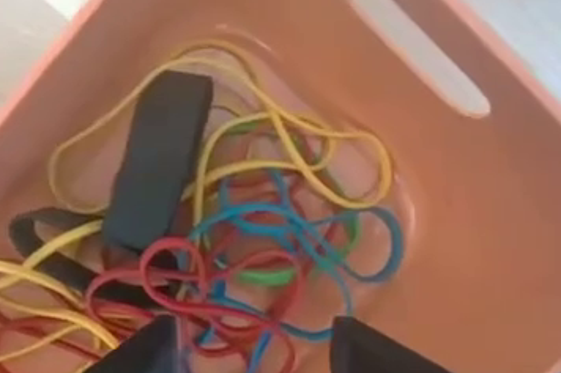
In the pointing direction, the distance still to close between the jaws and the shallow rectangular orange bin at column 497, row 301 is 32 millimetres.
Seen from the wrist camera, the shallow rectangular orange bin at column 497, row 301 is offset from the fingertips by 69 millimetres to the right.
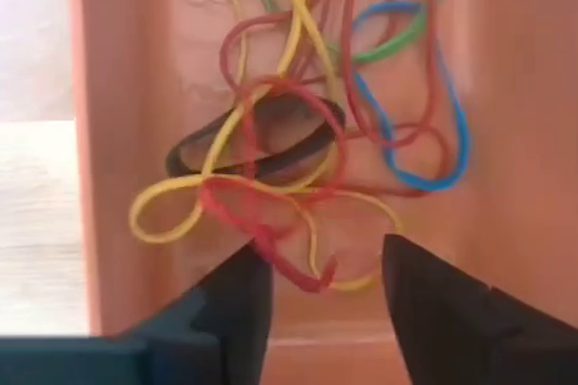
In the pointing direction, the distance still to close between the jaws and the shallow rectangular orange bin at column 563, row 221 is 12 millimetres.
Seen from the wrist camera, the shallow rectangular orange bin at column 563, row 221 is offset from the fingertips by 69 millimetres to the right.
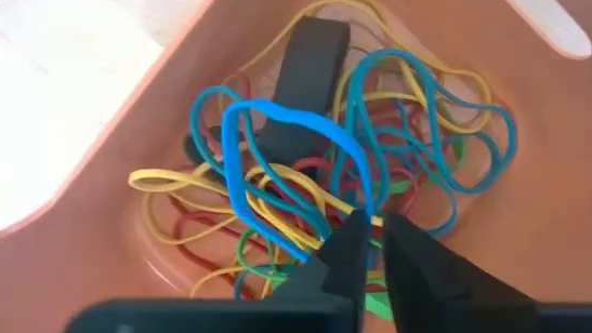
Seen from the wrist camera, the shallow rectangular orange bin at column 571, row 231 is offset from the fingertips by 65 millimetres to the right.
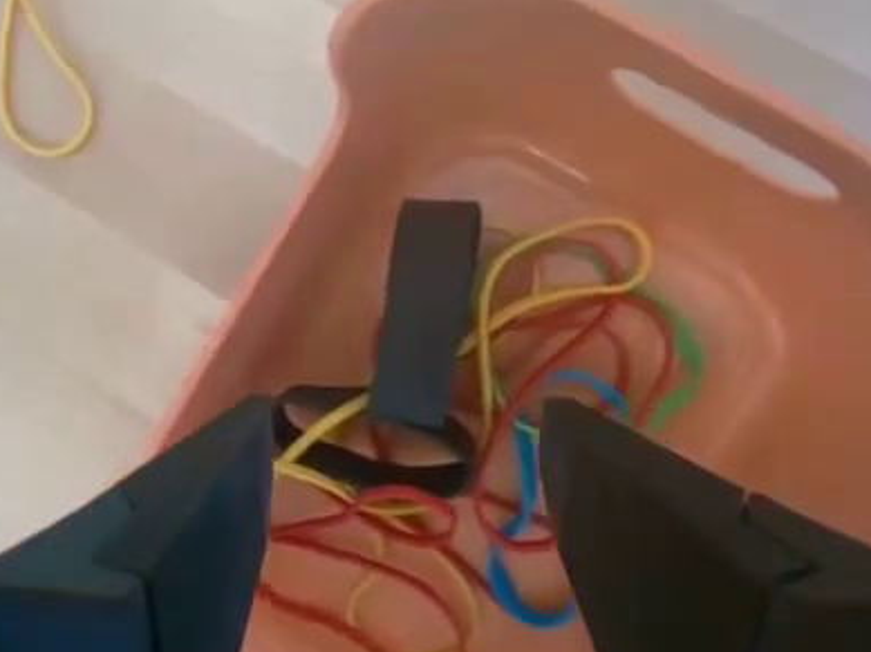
Seen from the wrist camera, the shallow rectangular orange bin at column 867, row 301 is offset from the fingertips by 98 millimetres to the right.
